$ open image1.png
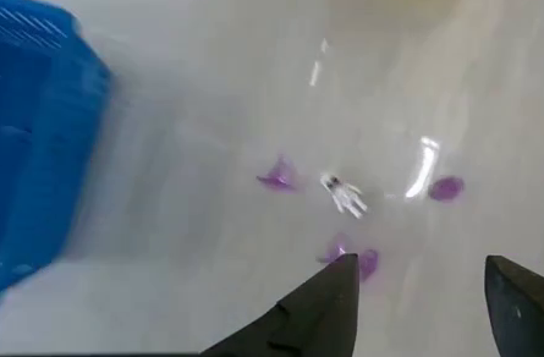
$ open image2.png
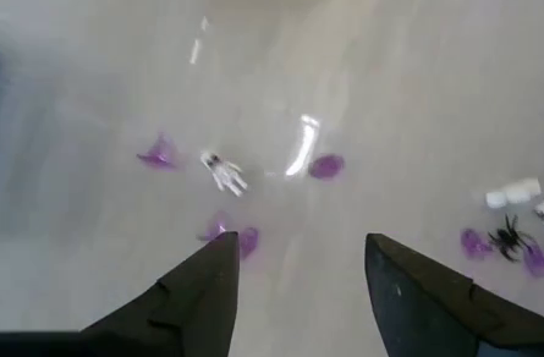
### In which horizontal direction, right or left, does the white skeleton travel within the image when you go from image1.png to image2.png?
Left

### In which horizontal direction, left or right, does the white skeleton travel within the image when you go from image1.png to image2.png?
Left

